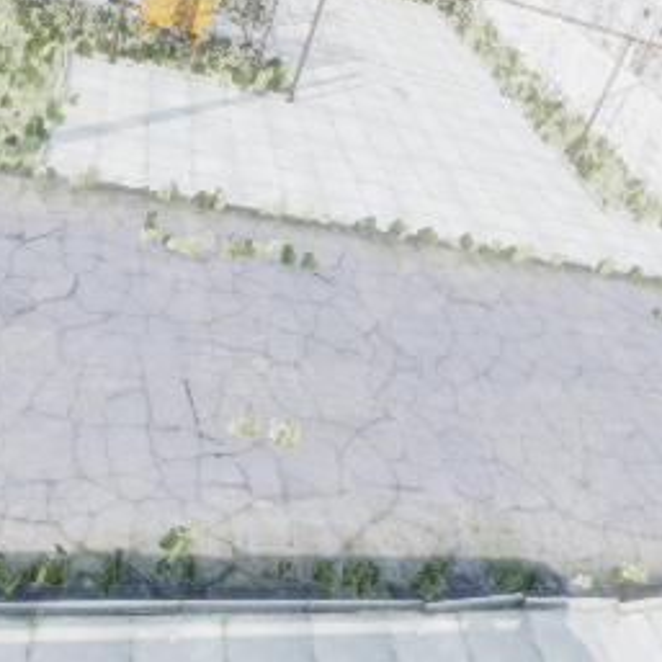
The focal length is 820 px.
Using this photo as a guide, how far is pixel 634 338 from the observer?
59.7 feet

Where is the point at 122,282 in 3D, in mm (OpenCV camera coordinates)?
(-3462, -942, 14334)

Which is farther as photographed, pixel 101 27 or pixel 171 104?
pixel 101 27

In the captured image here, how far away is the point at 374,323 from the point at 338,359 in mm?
1442

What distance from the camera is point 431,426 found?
45.8 feet

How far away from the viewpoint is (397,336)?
15.6 meters

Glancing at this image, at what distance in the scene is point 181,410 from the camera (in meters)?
12.5

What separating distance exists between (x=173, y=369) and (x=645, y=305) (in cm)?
1179

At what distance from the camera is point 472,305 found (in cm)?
1717

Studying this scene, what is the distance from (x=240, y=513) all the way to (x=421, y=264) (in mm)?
7911

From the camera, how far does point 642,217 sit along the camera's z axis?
2349 centimetres

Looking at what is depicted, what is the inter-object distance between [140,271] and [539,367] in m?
7.69

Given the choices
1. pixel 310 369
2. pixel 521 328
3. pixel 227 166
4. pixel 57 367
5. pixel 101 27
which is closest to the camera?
pixel 57 367

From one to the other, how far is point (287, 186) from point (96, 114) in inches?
181

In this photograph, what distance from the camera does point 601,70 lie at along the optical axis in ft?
92.7

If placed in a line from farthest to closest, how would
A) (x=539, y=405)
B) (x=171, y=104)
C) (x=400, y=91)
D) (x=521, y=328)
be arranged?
(x=400, y=91) → (x=171, y=104) → (x=521, y=328) → (x=539, y=405)

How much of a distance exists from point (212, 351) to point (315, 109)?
435 inches

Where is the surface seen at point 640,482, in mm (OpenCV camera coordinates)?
(5287, 2450, 14496)

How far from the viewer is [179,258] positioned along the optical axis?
15.3 metres

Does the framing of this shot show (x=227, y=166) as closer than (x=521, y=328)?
No

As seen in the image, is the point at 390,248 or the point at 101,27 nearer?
the point at 390,248

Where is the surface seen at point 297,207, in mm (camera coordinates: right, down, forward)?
(-702, -2793, 18040)

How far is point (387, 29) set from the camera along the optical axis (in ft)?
102
